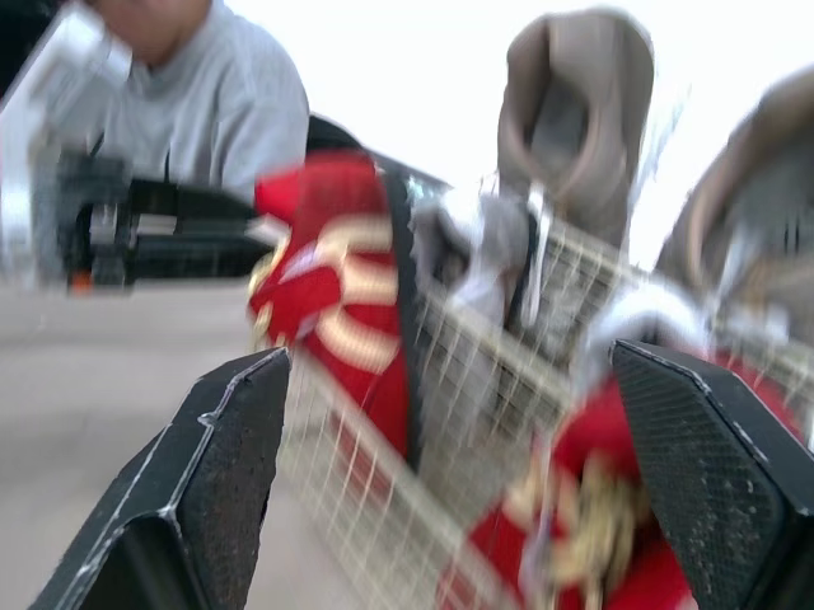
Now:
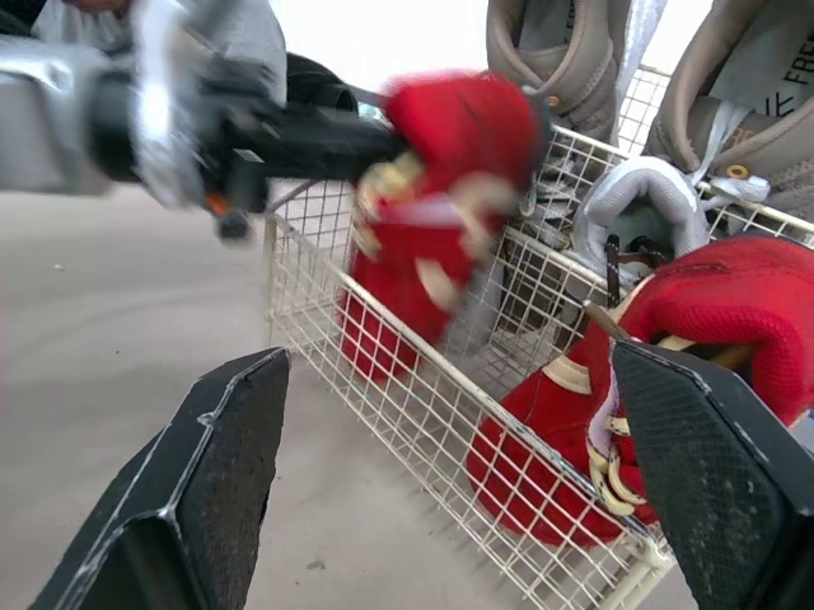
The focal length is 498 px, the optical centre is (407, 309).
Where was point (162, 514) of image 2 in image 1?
on the gripper
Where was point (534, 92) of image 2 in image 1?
[543, 197]
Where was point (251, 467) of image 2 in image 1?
on the gripper
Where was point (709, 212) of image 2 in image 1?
[721, 355]
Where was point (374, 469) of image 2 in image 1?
[333, 593]
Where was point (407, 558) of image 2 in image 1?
out of view
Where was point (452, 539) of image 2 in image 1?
out of view
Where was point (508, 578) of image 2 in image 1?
out of view
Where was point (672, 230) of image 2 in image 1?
hidden
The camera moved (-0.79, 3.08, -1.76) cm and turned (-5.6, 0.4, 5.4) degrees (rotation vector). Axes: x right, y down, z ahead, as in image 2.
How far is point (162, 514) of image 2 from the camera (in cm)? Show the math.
Same point in image 1: it moves with the camera, so can't triangulate
Depth ~ 5.8 cm
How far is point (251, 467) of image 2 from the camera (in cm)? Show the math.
Same point in image 1: it moves with the camera, so can't triangulate
Depth ~ 8.0 cm
